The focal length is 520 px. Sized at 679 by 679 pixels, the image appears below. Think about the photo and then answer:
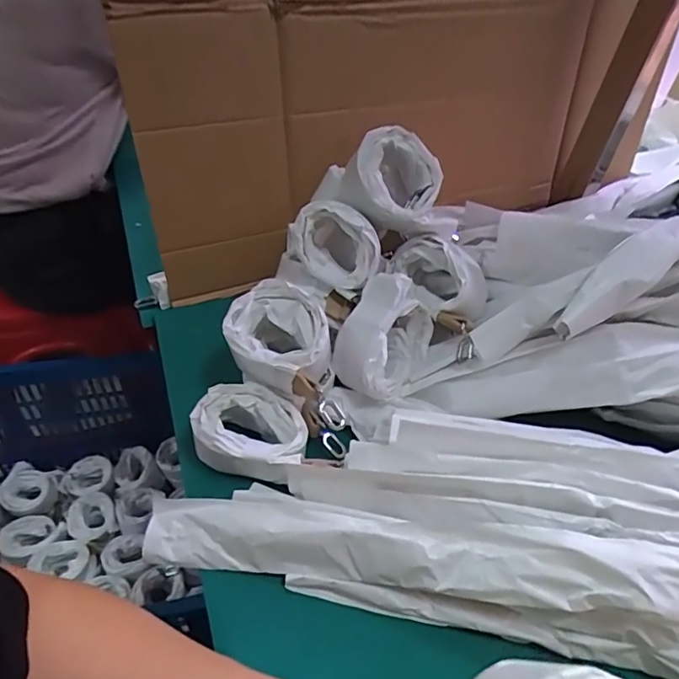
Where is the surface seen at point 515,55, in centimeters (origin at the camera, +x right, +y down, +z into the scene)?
(23.5, -38.1, 68.9)

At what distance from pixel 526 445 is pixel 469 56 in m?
0.521

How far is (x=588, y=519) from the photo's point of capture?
38.9 cm

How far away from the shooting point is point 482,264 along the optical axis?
0.574 m

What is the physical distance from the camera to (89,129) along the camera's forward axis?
777 mm

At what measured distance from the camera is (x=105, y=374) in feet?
3.378

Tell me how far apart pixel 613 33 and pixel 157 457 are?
1.138 meters

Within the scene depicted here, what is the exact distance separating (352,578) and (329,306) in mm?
268

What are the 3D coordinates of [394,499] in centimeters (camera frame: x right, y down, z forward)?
(4.5, 13.1, 42.3)

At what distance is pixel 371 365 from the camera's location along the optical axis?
488mm

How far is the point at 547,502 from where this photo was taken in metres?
0.401

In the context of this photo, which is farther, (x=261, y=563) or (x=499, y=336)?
(x=499, y=336)

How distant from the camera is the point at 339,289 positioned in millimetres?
548

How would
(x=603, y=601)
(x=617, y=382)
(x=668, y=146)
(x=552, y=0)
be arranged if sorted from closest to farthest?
(x=603, y=601), (x=617, y=382), (x=552, y=0), (x=668, y=146)

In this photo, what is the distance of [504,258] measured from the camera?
0.559 m

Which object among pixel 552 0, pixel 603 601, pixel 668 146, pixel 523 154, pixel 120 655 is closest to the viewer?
pixel 120 655

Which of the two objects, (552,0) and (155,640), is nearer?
(155,640)

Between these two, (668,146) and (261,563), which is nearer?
(261,563)

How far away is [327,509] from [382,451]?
2.60 inches

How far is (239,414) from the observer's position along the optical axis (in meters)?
0.496

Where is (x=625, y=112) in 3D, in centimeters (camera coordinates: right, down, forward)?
(36.8, -29.2, 66.3)

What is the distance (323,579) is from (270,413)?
15.2 centimetres

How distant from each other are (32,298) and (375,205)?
2.561 ft
